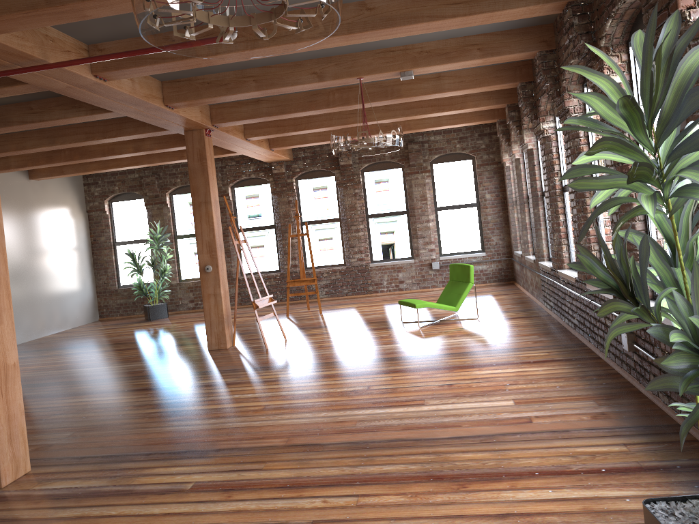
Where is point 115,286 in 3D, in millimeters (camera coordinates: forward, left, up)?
(13902, 5375, -1200)

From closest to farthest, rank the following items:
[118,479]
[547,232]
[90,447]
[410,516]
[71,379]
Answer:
[410,516]
[118,479]
[90,447]
[71,379]
[547,232]

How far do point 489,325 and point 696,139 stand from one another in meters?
6.51

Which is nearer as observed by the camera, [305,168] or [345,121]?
[345,121]

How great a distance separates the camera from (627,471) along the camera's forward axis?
3.33 m

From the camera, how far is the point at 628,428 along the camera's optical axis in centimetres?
395

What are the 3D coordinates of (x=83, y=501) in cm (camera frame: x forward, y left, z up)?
(371, 163, -164)

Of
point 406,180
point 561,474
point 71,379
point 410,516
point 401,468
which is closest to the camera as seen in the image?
point 410,516

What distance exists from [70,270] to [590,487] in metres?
12.3

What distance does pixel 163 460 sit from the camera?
14.0 ft

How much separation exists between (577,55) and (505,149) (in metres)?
6.97

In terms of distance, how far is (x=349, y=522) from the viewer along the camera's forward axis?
3078 mm

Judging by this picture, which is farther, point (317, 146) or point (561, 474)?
point (317, 146)

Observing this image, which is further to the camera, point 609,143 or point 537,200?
point 537,200

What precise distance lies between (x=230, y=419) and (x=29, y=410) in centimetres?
249

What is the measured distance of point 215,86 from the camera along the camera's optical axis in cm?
682

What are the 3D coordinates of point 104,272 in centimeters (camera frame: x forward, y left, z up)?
(1386, 561, -88)

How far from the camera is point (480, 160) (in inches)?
494

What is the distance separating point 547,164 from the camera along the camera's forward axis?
7.71 metres

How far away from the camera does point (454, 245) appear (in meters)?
12.9

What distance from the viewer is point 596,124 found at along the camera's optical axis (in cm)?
205

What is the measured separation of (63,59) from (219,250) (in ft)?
12.6

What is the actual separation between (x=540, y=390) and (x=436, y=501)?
2084mm
